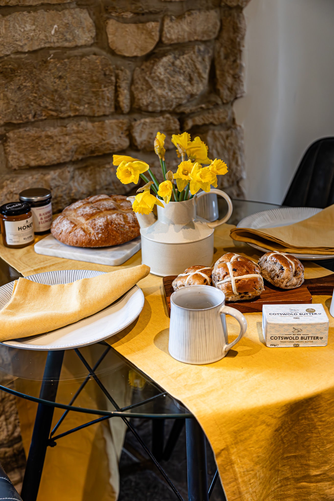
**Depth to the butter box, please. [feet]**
roughly 3.5 ft

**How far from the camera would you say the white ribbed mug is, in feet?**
roughly 3.4 ft

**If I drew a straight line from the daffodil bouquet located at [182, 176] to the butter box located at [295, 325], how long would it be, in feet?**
roughly 1.1 ft

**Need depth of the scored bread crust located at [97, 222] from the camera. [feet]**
roughly 4.7 ft

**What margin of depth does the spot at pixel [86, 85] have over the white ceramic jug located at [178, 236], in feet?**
roughly 1.2 ft

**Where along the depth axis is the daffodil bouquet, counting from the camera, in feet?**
roughly 3.9 ft

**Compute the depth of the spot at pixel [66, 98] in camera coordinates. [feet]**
roughly 5.3 ft

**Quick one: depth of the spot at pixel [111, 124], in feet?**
roughly 5.6 ft

